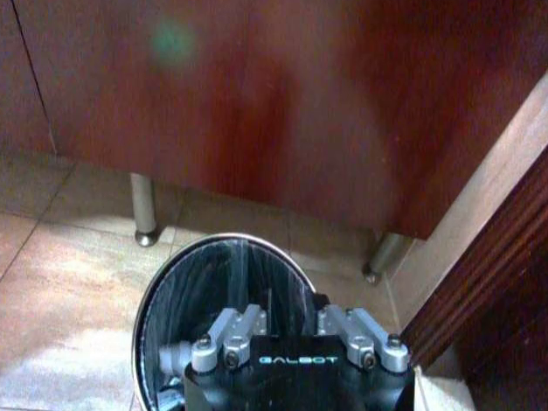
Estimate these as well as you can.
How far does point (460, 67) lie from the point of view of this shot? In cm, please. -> 43.8 cm.
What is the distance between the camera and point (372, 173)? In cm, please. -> 54.2 cm.
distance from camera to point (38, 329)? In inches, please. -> 20.8 in.
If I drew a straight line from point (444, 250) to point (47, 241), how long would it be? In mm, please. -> 876 mm.
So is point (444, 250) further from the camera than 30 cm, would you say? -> Yes.
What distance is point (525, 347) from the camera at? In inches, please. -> 20.2 in.
